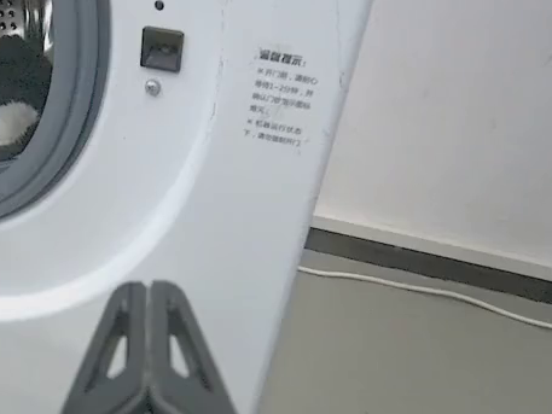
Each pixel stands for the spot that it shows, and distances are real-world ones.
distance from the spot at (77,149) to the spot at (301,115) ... 0.148 metres.
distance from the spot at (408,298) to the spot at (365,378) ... 0.187 metres.
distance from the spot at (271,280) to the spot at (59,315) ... 0.164 metres.
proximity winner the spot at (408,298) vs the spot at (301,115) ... The spot at (301,115).
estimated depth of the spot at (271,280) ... 0.365 metres.
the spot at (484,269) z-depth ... 0.961 metres.
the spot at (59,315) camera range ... 0.410 metres.
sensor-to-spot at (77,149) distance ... 0.367 metres.
